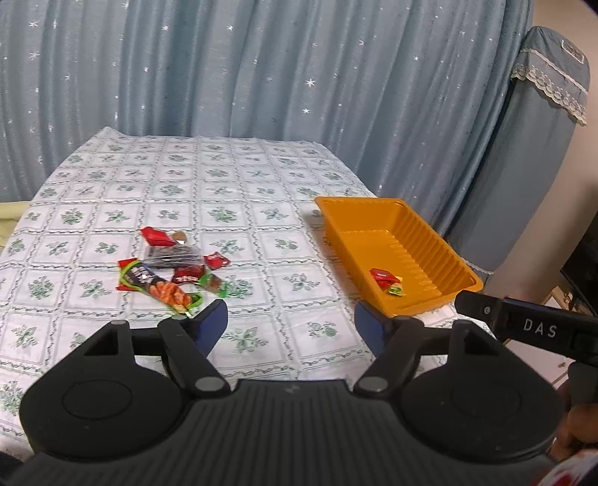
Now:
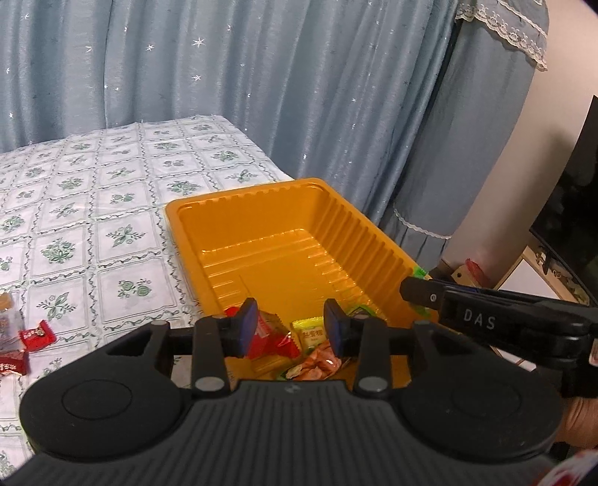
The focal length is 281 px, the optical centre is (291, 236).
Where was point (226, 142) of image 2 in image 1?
[331, 167]
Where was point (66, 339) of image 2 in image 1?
[239, 265]
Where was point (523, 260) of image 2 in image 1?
[552, 297]
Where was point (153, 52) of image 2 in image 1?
[271, 83]
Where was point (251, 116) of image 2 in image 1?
[341, 147]
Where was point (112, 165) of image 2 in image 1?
[249, 166]
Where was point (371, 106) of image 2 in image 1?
[437, 150]
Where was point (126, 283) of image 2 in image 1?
[281, 241]
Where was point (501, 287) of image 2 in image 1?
hidden
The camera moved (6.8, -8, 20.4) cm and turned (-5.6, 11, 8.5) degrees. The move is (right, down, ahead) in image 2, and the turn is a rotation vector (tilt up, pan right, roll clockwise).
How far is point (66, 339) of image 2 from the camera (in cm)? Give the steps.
Match in image 1: (239, 265)
Lens distortion: too large to triangulate
Estimated depth: about 19.4 cm
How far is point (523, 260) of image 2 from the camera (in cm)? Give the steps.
Match in image 1: (552, 297)
Lens distortion: too large to triangulate
Estimated depth: about 88.3 cm
